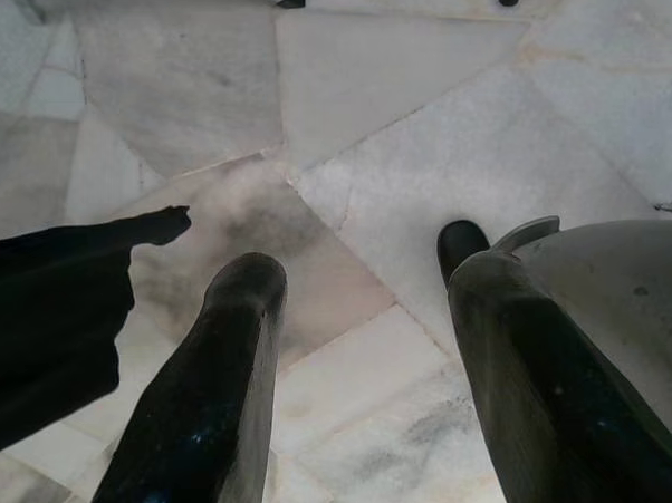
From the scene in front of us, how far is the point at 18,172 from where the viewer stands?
670 millimetres

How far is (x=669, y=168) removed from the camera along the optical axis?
21.33 inches

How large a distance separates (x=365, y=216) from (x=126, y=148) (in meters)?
0.353

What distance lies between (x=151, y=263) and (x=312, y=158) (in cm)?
27.7

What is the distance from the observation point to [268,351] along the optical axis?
0.079 metres

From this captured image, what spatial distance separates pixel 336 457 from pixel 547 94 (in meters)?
0.560

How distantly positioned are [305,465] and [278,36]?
596mm

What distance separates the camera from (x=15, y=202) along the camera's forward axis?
676mm

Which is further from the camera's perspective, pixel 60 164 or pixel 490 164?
pixel 60 164

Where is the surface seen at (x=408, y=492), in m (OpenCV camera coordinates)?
(0.102, 0.342, 0.626)

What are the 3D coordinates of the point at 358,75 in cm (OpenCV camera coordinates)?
(3.0, -22.5, 57.6)

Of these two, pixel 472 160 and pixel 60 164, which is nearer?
pixel 472 160

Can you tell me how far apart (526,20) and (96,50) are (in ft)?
1.884

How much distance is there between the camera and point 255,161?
604 millimetres

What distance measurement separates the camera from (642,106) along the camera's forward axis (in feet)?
1.777

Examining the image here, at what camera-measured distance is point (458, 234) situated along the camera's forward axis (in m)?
0.561

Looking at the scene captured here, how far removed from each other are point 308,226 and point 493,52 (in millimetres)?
318

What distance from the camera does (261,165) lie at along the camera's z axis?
1.978 ft

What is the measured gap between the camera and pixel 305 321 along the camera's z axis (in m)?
0.616

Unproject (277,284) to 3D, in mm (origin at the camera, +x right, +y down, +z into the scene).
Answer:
(-12, 7, 92)
